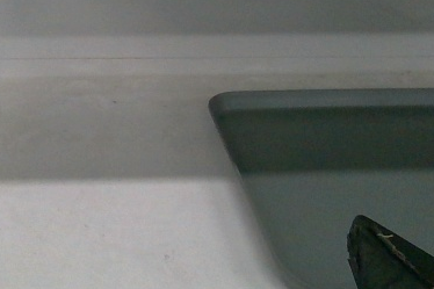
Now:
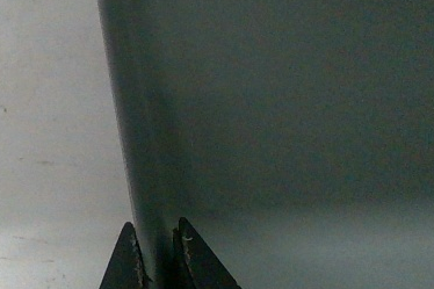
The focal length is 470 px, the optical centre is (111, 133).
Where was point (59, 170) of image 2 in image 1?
[201, 163]
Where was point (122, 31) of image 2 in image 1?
[218, 128]
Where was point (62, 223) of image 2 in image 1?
[205, 174]
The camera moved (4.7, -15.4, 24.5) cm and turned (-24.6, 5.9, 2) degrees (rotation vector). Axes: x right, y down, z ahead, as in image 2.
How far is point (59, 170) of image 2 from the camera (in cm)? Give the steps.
Match in image 1: (201, 163)
Lens distortion: small
With the camera's turn undone = (201, 163) rotated by (24.6, -5.9, -2) degrees = (153, -49)
Parallax in y = -49 - 170 = -219 px
Pixels from centre = -49 - 133 = -182 px
Depth = (focal length * move down - pixels from centre * move ahead) / parallax = (470 * (-15.4) - (-182) * 24.5) / (-219) = (-7238 - (-4459)) / (-219) = -2779 / (-219) = 12.7 cm
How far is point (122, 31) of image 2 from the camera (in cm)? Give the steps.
Match in image 1: (218, 128)
Lens distortion: small
With the camera's turn undone = (218, 128) rotated by (24.6, -5.9, -2) degrees = (172, -90)
Parallax in y = -90 - 31 = -121 px
Pixels from centre = -90 - 133 = -223 px
Depth = (focal length * move down - pixels from centre * move ahead) / parallax = (470 * (-15.4) - (-223) * 24.5) / (-121) = (-7238 - (-5463.5)) / (-121) = -1774.5 / (-121) = 14.7 cm
